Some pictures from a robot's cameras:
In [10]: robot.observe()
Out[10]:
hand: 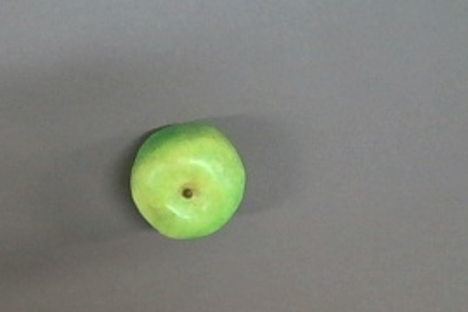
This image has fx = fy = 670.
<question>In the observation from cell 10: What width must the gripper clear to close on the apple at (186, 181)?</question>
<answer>78 mm</answer>
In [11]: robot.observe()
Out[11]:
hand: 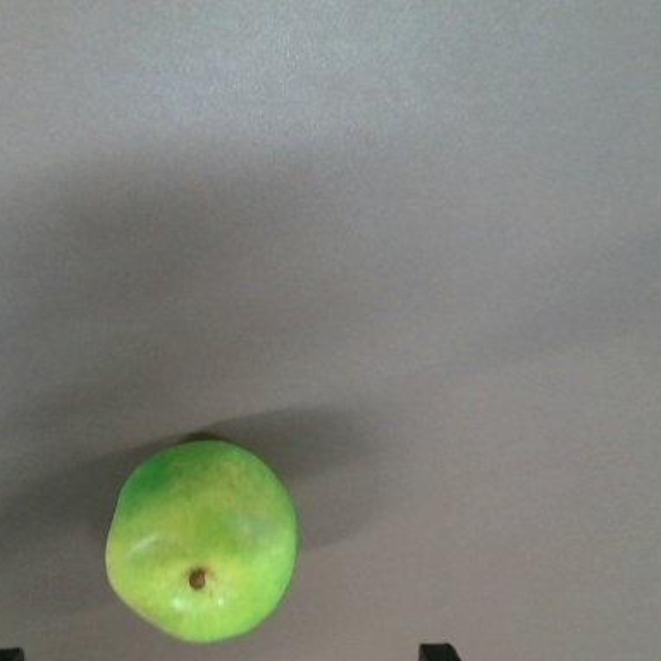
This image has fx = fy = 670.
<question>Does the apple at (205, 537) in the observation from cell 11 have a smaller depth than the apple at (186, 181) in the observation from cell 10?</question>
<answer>Yes</answer>
